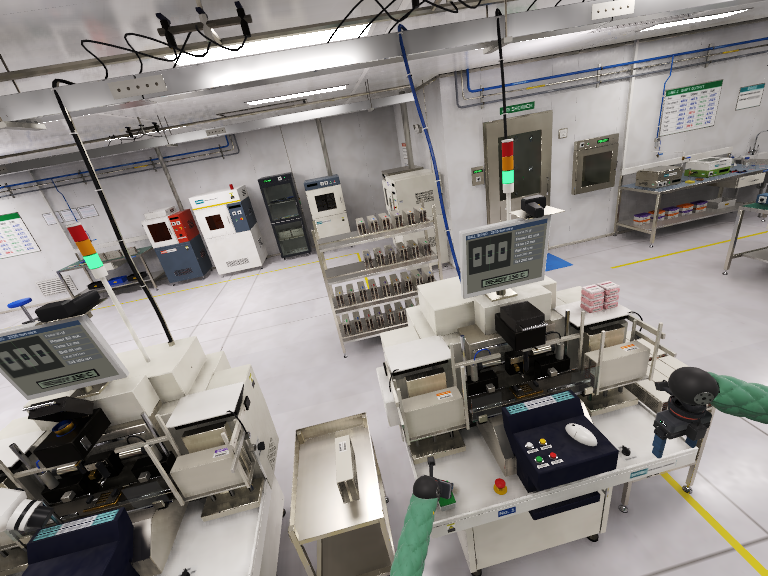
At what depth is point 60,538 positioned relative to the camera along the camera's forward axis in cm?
118.0

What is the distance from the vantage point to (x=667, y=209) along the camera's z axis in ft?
17.17

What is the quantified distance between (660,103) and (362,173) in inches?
204.44

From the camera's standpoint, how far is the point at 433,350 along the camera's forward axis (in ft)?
4.93

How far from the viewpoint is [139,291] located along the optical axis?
23.803 feet

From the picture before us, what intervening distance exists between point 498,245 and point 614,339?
0.72 meters

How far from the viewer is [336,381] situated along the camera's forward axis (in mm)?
3415

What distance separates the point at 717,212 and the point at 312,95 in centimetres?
611.7

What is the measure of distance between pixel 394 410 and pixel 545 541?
1145 mm

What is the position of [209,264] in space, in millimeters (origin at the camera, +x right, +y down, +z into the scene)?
(-3886, -523, 7623)

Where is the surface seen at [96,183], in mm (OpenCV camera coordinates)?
(-1164, -423, 1385)

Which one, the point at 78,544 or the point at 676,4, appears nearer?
the point at 78,544

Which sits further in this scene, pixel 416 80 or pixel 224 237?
pixel 224 237

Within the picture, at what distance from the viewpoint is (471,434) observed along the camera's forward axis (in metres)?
1.60

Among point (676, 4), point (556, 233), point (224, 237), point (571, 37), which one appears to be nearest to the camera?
point (676, 4)

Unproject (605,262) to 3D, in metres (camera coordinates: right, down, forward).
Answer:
(3.104, -0.357, 4.796)

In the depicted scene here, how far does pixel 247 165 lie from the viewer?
7150 mm

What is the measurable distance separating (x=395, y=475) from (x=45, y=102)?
264.5cm

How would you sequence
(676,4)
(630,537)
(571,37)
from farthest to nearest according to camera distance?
(571,37) > (630,537) > (676,4)

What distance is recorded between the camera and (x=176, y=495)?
1304mm

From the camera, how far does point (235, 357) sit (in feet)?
13.64

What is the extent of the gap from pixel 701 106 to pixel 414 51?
19.863 ft
